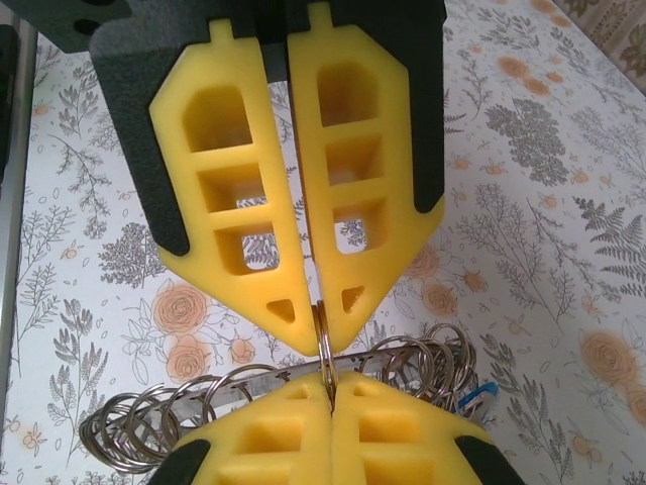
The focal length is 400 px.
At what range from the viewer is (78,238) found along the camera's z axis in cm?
31.5

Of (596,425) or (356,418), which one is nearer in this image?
(356,418)

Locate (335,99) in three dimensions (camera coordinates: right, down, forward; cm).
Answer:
(0.2, -2.8, 7.8)

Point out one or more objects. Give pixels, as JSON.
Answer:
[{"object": "blue tag", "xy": [482, 396]}]

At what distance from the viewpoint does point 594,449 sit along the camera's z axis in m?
0.278

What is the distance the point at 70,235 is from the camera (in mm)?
316

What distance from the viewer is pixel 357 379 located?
0.084 meters

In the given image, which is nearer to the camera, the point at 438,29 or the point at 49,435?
the point at 438,29

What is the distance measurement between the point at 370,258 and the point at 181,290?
256 mm

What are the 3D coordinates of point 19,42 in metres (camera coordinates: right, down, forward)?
(-0.330, -0.214, 0.420)

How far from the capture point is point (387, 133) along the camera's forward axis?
0.072 m

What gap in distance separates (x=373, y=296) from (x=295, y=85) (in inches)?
1.72

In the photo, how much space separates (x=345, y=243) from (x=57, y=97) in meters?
0.323

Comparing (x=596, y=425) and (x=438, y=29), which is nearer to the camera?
(x=438, y=29)

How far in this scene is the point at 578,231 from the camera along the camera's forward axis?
37.6 centimetres

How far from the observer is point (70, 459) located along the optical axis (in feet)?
0.791

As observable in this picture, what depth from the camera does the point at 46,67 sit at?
1.340 feet

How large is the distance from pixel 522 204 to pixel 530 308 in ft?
0.364
